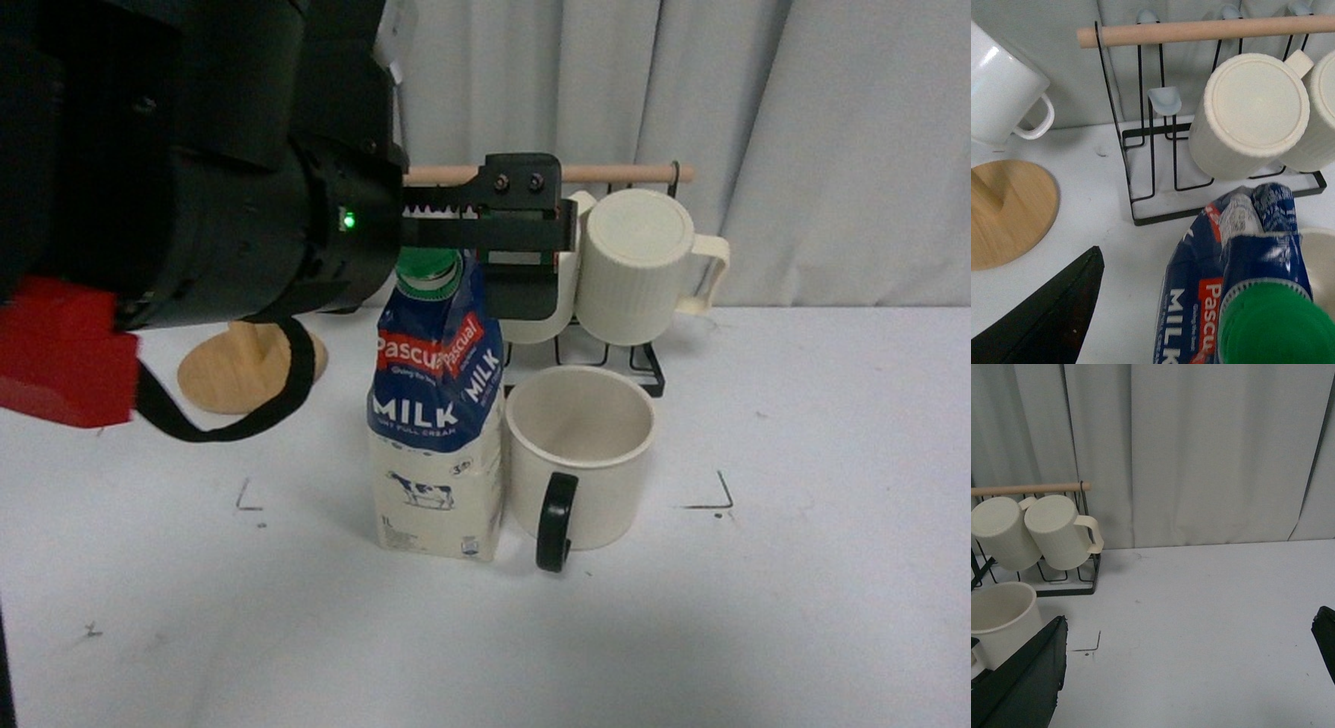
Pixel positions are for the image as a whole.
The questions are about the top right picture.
(1) Distance and direction, both horizontal and vertical, from the gripper's aim to the small white glossy mug at (994, 84)?
[A] left: 15.0cm and up: 2.6cm
[B] left: 15.0cm and down: 2.6cm
[C] right: 15.0cm and up: 2.6cm
[D] right: 15.0cm and down: 2.6cm
Solution: [A]
(2) Q: lateral offset of the green cap at (1282, 333) from the end effector's fingertips.
Solution: Right: 1.3cm.
(3) Robot self-check: advance 30cm in gripper direction; still short of the small white glossy mug at (994, 84)?
[A] No
[B] Yes
Solution: [A]
